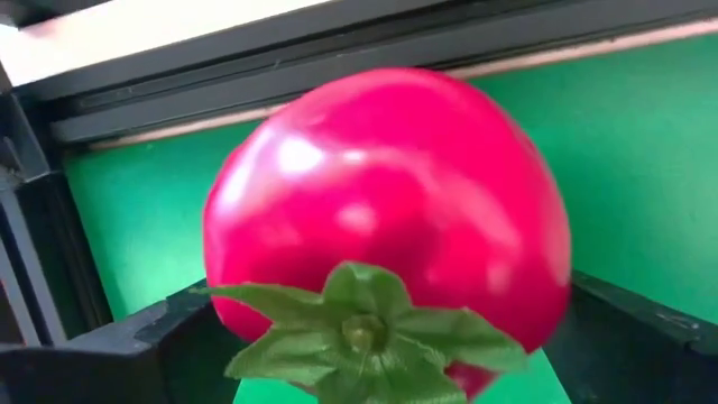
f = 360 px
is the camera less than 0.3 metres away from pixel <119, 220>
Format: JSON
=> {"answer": true}
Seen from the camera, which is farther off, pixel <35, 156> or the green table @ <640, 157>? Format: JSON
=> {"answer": "pixel <35, 156>"}
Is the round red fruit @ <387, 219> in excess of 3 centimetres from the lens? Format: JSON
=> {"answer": true}
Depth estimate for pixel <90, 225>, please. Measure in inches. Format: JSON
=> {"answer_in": 5.5}
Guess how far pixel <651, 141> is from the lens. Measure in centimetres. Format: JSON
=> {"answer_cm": 9.2}
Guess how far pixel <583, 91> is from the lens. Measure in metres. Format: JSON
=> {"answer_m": 0.093}
